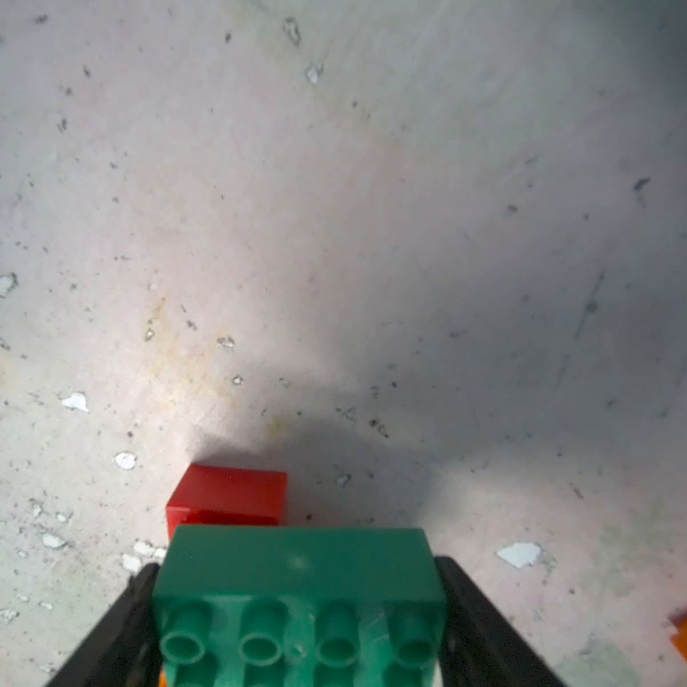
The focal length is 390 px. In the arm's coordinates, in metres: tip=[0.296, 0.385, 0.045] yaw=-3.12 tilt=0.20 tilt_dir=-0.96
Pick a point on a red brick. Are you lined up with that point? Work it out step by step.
Red brick: at (226, 497)
Spot straight below the gripper: (290, 573)
Offset right in the image: about -0.020 m
Offset up in the image: about 0.006 m
Image right, in the arm's axes = (cos(yaw), sin(yaw)) = (cos(-3.12), sin(-3.12)) = (-1.000, -0.022)
Image up, in the arm's axes = (-sin(yaw), cos(yaw)) = (0.022, -1.000)
Move = offset right * image right + offset up * image up = -0.020 * (-1.000, -0.022) + 0.006 * (0.022, -1.000) = (0.020, -0.006) m
Goal = tip + move = (0.296, 0.385) + (0.020, -0.006) = (0.316, 0.379) m
Distance to move = sqrt(0.020^2 + (-0.006)^2) = 0.021 m
Lined up (within 0.02 m)? 0.021 >= 0.02, so no
